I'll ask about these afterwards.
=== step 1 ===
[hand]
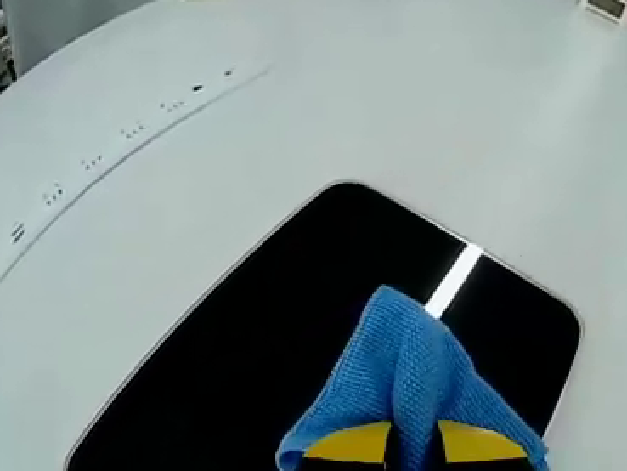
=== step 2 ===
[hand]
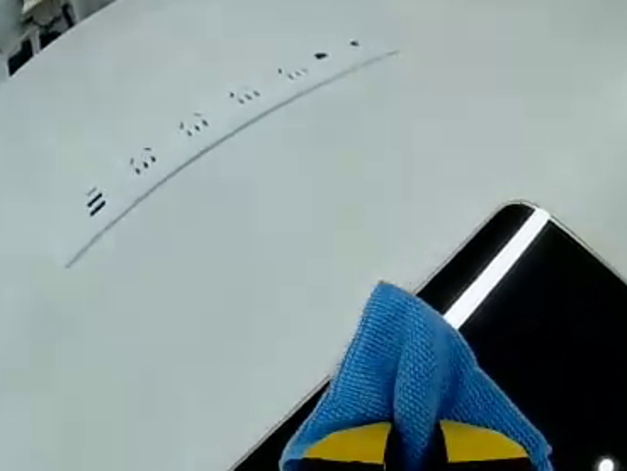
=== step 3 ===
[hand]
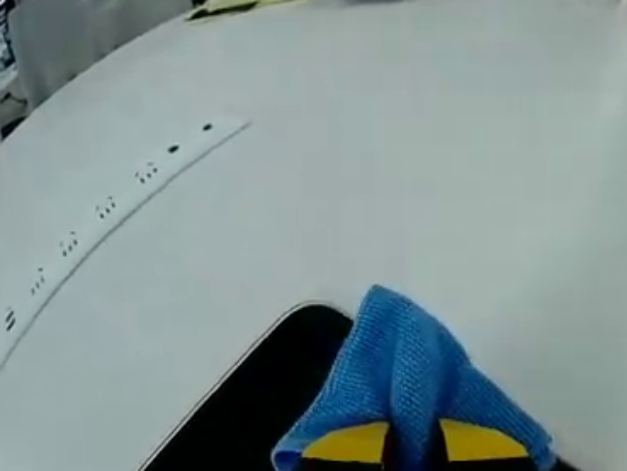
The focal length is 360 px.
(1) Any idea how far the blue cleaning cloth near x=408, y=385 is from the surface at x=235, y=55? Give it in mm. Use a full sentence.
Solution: The distance separating the blue cleaning cloth near x=408, y=385 and the surface at x=235, y=55 is roughly 424 mm.
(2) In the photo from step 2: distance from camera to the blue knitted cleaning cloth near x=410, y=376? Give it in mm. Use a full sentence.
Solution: The range from the camera to the blue knitted cleaning cloth near x=410, y=376 is 109 mm.
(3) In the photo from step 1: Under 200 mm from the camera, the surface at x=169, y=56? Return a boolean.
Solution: false
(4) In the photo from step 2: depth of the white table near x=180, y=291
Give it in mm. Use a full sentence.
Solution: The white table near x=180, y=291 sits 169 mm from the camera.
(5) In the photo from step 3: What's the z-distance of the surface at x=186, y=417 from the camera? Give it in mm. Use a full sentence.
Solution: Along the camera's viewing axis, the surface at x=186, y=417 is 145 mm out.
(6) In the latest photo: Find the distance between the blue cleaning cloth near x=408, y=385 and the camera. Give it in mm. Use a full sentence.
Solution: The camera sees the blue cleaning cloth near x=408, y=385 at a depth of 107 mm.
